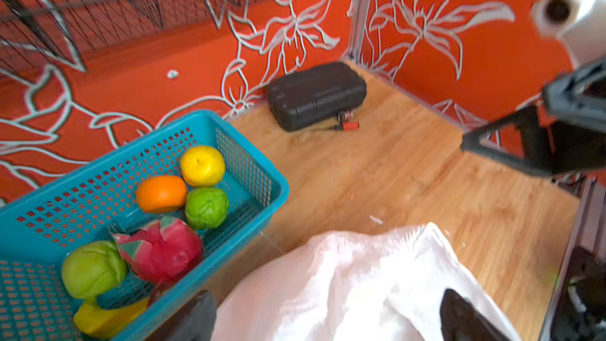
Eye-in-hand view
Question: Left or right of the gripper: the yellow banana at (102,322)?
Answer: left

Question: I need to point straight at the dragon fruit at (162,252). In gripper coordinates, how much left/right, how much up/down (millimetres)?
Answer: 219 millimetres to the left, 148 millimetres down

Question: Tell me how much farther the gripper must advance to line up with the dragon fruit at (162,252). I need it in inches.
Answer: 6.9 inches

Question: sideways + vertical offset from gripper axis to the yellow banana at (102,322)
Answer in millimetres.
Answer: 295 millimetres to the left, 222 millimetres down

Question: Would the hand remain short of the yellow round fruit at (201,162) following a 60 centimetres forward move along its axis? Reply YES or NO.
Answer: NO

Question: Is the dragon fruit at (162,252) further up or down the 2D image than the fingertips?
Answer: up

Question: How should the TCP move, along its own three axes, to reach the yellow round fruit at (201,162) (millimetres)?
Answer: 221 millimetres to the left, 93 millimetres down, 323 millimetres forward

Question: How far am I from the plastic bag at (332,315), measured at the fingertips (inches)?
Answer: 6.1 inches

